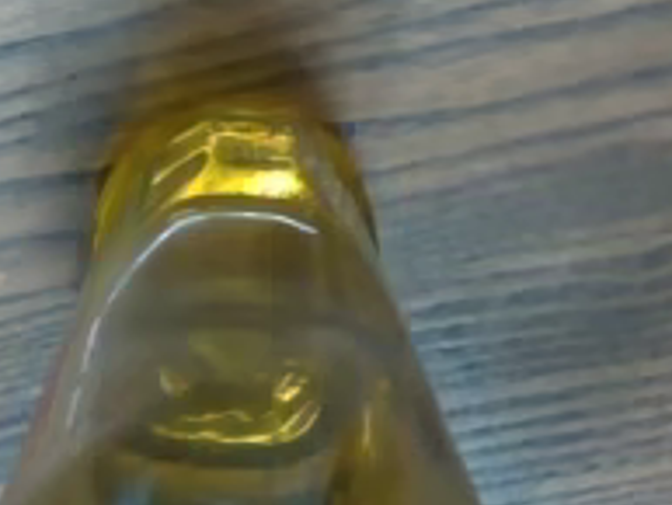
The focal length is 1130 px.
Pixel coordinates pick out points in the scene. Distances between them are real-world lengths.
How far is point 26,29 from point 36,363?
57mm

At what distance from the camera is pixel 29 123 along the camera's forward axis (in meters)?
0.179

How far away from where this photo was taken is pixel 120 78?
0.179m

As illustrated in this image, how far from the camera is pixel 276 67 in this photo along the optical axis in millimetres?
181

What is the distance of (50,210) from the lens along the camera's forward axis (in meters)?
0.184

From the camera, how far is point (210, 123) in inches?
7.08

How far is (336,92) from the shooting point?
0.599 ft

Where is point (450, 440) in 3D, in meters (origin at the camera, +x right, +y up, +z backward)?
(0.019, -0.032, -0.198)

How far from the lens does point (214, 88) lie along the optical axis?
18.1 cm

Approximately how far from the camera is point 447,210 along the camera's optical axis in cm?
19.0

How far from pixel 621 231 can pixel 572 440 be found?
0.038 metres

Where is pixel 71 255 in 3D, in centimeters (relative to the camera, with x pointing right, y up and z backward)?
(-4.5, -0.1, -18.6)

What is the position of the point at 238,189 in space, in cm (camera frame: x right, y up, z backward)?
(-1.4, 0.8, -15.5)

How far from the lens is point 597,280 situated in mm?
195
